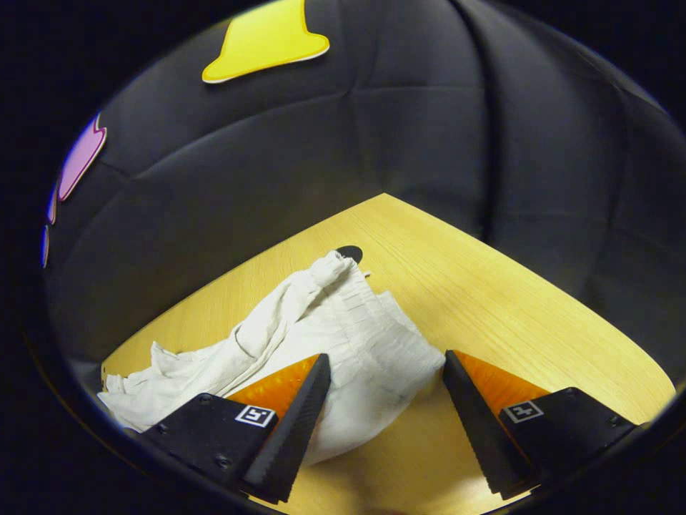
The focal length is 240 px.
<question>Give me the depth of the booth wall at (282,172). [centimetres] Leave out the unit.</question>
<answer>30.2</answer>
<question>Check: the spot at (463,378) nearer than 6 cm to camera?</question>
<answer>no</answer>
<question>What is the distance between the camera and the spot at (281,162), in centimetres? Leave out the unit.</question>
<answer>29.2</answer>
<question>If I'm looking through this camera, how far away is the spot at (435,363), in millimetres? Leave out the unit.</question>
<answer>122</answer>
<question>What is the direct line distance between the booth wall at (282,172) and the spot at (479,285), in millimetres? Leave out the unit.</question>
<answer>295</answer>
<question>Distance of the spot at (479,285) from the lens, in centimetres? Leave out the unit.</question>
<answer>16.9</answer>
